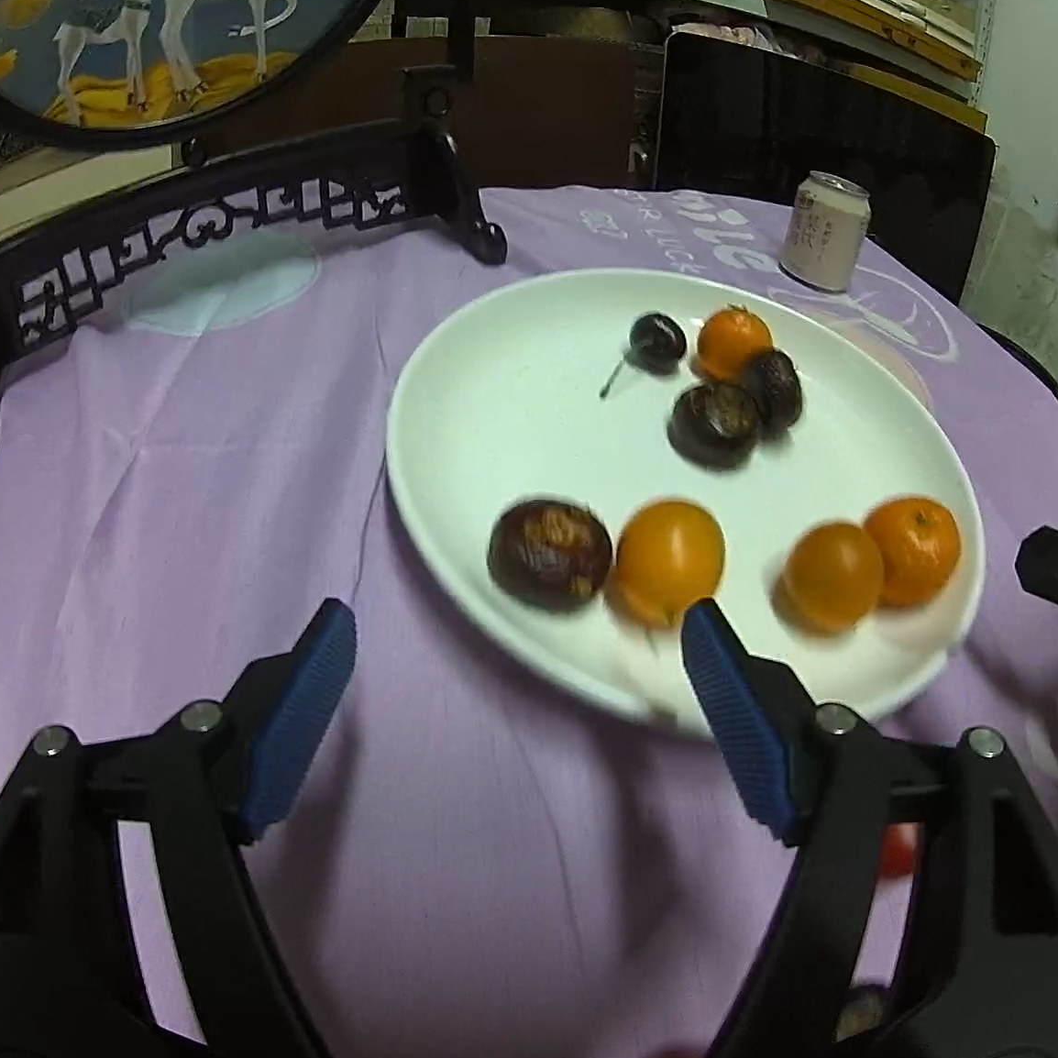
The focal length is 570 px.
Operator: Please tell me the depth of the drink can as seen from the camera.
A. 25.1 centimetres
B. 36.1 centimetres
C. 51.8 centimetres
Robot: B
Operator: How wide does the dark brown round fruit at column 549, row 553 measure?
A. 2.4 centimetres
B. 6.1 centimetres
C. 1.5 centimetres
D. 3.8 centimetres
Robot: D
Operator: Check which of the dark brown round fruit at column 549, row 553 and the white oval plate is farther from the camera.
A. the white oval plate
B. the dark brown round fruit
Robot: A
